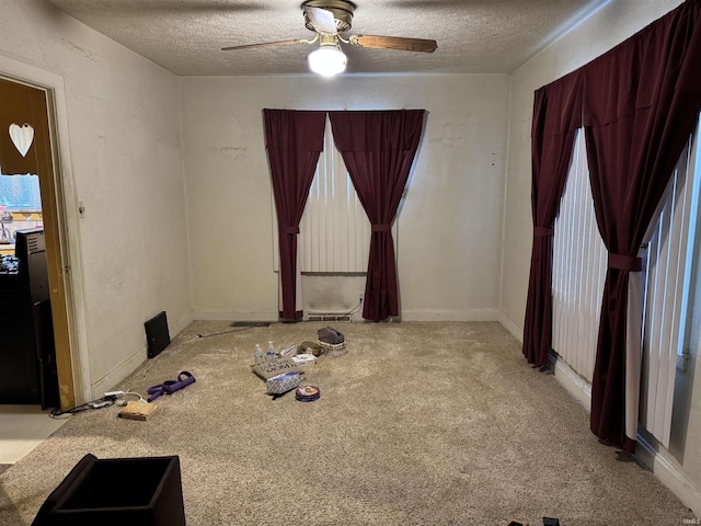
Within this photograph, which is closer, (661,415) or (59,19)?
(661,415)

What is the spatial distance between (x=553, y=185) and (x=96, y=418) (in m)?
3.40

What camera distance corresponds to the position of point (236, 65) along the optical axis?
13.2 feet

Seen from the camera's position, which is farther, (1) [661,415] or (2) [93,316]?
(2) [93,316]

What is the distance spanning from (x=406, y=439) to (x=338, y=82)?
337 centimetres

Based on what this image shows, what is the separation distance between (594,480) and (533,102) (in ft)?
9.27

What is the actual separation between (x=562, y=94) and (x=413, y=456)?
253 cm

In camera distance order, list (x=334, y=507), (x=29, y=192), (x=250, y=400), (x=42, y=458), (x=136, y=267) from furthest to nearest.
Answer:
(x=29, y=192) > (x=136, y=267) > (x=250, y=400) > (x=42, y=458) > (x=334, y=507)

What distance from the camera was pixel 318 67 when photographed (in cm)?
265

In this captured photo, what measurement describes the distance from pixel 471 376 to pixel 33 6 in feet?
11.8

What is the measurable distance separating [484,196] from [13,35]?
3881mm

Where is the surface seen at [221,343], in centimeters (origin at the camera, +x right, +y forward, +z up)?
(-118, 414, -74)

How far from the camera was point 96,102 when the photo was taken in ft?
10.2

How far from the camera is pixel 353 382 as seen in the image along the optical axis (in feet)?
10.8

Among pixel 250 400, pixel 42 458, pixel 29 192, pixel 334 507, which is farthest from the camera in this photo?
pixel 29 192

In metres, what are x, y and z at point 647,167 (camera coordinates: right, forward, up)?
(1.36, 2.07, 0.44)

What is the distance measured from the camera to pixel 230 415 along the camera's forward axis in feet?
9.29

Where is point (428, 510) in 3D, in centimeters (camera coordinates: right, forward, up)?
(34, 199, -109)

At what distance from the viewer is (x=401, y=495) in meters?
2.09

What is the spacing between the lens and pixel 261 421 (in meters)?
2.77

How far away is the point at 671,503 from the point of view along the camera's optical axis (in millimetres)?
2008

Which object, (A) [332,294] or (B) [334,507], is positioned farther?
(A) [332,294]

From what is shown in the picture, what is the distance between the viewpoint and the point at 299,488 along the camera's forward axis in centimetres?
214
